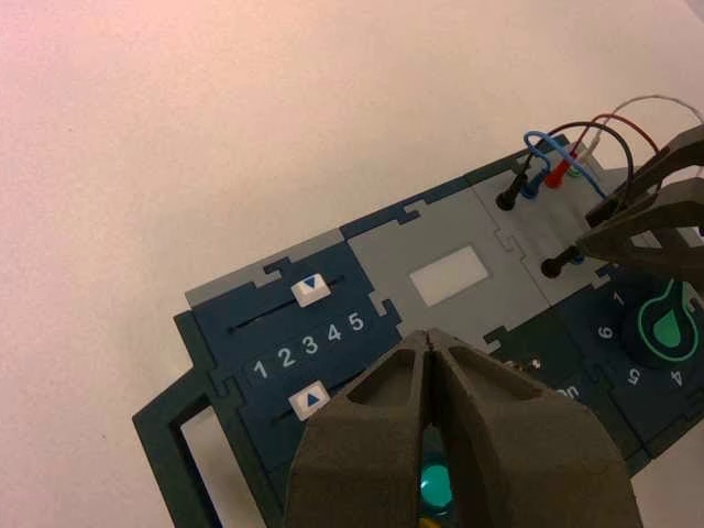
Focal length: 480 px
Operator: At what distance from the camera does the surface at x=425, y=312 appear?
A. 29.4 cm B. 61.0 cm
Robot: A. 29.4 cm
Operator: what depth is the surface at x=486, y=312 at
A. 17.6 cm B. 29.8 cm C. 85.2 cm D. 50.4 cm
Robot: B. 29.8 cm
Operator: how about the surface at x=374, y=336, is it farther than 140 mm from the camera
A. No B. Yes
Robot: B. Yes
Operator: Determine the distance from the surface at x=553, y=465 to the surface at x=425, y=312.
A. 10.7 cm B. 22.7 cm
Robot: B. 22.7 cm
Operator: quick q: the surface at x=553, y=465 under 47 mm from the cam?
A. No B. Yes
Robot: A. No
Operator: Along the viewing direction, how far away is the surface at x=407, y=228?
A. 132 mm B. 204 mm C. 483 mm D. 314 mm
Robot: D. 314 mm
